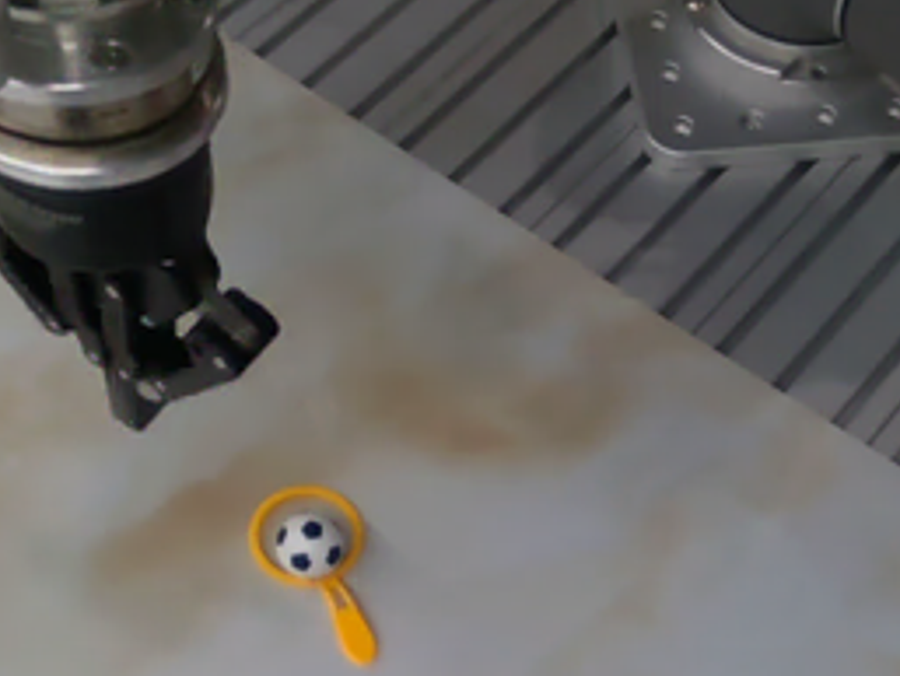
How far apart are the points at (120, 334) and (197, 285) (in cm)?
4.3
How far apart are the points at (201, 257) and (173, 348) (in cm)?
6.0
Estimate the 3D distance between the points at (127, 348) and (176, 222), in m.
0.074
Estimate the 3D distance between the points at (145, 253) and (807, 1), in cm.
55.8
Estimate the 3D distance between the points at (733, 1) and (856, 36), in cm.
9.6
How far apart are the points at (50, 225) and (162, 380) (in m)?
0.098
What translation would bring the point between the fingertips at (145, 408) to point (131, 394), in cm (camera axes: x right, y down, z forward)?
0.1, -0.3, -2.9
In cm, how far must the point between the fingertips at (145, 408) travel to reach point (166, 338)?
5.3
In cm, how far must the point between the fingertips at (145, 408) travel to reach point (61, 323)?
5.7
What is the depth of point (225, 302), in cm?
56.0
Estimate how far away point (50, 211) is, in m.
0.504
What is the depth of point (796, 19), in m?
0.971
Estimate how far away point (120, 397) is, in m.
0.634
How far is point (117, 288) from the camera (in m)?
0.553
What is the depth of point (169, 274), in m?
0.543
